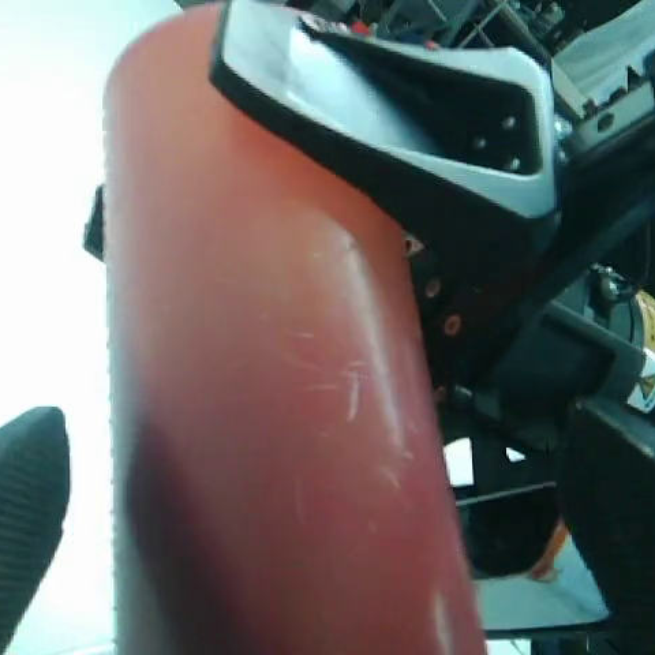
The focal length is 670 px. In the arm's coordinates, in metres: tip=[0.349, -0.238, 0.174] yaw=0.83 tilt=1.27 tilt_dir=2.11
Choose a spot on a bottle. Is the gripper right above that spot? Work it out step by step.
Bottle: pixel (273, 408)
Spot straight below the gripper: (320, 476)
Gap right in the image: about -0.021 m
Gap up in the image: about -0.003 m
Image right, in the arm's axes = (cos(yaw), sin(yaw)) = (cos(0.83), sin(0.83)) = (0.675, 0.738)
Image up, in the arm's axes = (-sin(yaw), cos(yaw)) = (-0.738, 0.675)
Move = gap right * image right + gap up * image up = -0.021 * (0.675, 0.738) + (-0.003) * (-0.738, 0.675) = (-0.012, -0.018) m
Target = tip + move = (0.349, -0.238) + (-0.012, -0.018) = (0.337, -0.256) m
Length of the move = sqrt((-0.012)^2 + (-0.018)^2) = 0.022 m
Lined up (within 0.02 m)? 0.022 >= 0.02, so no
